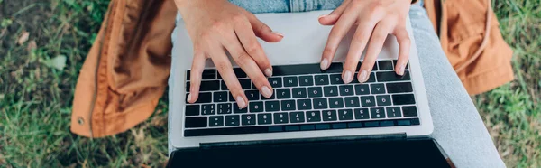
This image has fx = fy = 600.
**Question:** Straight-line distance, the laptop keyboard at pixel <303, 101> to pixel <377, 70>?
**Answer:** 0.099 metres

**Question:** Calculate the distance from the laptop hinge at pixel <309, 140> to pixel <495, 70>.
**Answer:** 0.379 metres

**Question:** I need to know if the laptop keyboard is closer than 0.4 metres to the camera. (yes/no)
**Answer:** No

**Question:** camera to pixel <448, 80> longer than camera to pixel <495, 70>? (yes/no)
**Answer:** No

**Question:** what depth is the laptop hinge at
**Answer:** 0.709 metres

